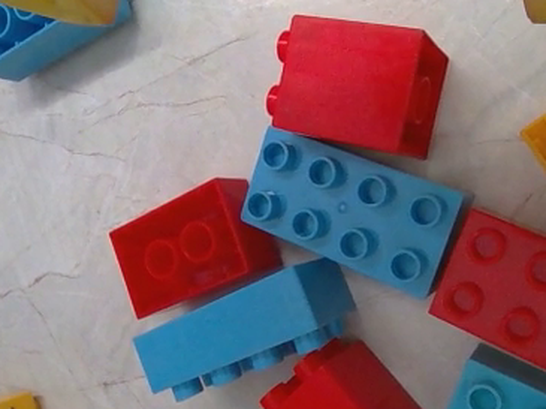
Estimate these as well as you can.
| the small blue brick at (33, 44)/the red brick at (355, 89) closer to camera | red brick |
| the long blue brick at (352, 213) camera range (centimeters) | 17.0 |
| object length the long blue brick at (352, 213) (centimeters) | 6.4 |
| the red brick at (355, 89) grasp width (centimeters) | 3.2 |
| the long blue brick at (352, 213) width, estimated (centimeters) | 3.1 |
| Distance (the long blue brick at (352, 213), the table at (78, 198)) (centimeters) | 12.7 |
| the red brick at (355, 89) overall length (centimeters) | 4.8 |
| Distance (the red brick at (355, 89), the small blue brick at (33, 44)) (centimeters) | 13.4 |
